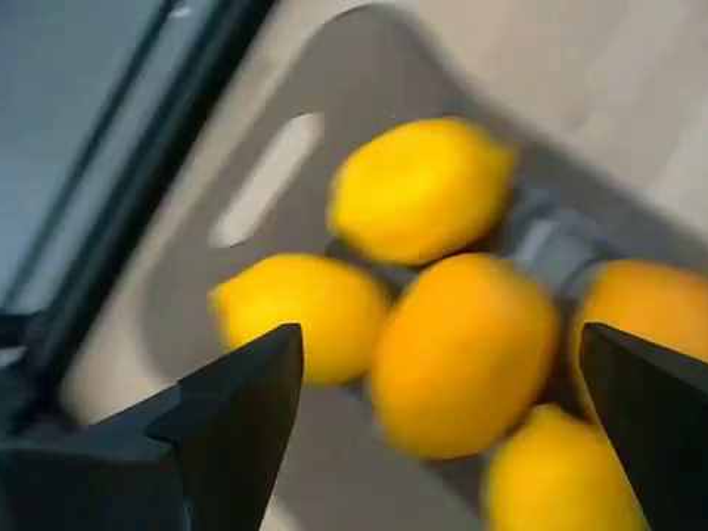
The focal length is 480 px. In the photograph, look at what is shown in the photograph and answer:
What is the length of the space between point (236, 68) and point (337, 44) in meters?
0.058

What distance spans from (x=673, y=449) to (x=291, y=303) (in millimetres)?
126

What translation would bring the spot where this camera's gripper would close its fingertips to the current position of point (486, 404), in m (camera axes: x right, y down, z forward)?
(0.021, 0.024, 0.040)

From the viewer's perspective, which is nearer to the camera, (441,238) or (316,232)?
(441,238)

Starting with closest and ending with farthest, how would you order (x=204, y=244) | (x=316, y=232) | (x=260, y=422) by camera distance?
1. (x=260, y=422)
2. (x=316, y=232)
3. (x=204, y=244)

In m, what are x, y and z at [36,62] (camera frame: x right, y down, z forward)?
(-1.051, -0.674, 1.689)

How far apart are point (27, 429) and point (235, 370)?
10.02 inches

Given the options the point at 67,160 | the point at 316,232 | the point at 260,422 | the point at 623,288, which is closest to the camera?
the point at 260,422

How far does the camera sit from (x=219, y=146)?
0.851 ft

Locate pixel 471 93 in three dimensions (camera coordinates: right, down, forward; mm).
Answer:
(53, -77, 210)

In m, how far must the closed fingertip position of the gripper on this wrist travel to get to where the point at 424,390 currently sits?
0.045

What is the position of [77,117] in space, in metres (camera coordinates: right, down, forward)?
(-0.865, -0.466, 1.585)

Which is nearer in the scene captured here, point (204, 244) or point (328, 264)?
point (328, 264)

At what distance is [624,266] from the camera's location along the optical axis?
0.471 ft

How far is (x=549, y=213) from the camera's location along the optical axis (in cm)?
19.2

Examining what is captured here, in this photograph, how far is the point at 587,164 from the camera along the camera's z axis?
0.188 meters

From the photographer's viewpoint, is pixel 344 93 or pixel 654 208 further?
pixel 344 93

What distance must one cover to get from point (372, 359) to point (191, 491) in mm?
118

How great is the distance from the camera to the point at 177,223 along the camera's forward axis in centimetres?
26.4

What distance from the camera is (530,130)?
19.9 cm

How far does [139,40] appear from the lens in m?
1.522

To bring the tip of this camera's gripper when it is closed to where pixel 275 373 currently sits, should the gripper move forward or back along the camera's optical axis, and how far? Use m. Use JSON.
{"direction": "back", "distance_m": 0.019}

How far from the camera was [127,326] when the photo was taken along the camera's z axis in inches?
10.63

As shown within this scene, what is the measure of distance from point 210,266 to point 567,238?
173 mm

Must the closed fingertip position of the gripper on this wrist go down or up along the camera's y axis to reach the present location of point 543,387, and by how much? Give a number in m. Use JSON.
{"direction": "down", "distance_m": 0.022}

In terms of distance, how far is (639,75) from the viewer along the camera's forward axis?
18.4 cm

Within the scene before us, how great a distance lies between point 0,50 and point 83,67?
1.305ft
